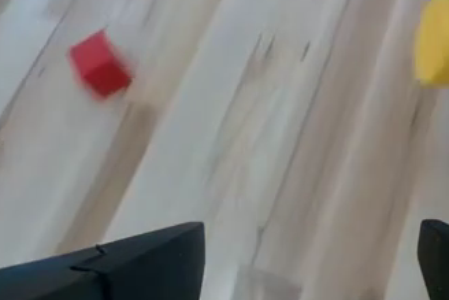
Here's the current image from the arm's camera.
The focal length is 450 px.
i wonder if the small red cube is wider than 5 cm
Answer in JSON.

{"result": false}

